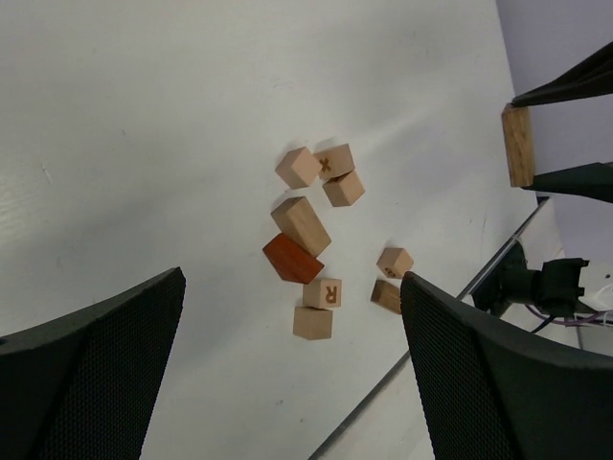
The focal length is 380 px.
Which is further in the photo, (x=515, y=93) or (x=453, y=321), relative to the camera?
(x=515, y=93)

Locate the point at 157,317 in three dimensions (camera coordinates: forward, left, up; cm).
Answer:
(12.3, 4.9, -2.8)

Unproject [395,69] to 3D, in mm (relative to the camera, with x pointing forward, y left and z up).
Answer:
(509, -123, 223)

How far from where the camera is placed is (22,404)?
6.5 centimetres

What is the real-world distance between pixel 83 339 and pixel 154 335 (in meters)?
0.039

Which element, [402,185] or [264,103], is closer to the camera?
[264,103]

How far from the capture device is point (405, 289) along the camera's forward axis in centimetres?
14.1

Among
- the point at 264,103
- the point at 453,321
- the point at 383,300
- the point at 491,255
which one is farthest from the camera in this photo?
the point at 491,255

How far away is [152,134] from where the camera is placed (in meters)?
0.315

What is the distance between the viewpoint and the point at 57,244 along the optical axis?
0.898ft

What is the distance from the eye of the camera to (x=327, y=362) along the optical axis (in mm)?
435

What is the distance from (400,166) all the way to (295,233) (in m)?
0.220

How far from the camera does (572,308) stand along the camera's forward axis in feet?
1.845

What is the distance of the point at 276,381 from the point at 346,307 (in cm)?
12.1

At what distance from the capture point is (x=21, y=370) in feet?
0.213

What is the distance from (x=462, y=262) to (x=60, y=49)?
23.03 inches

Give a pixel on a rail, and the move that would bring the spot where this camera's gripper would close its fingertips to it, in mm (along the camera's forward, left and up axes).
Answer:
(483, 273), offset (502, -317, -54)

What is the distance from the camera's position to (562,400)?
0.055 metres
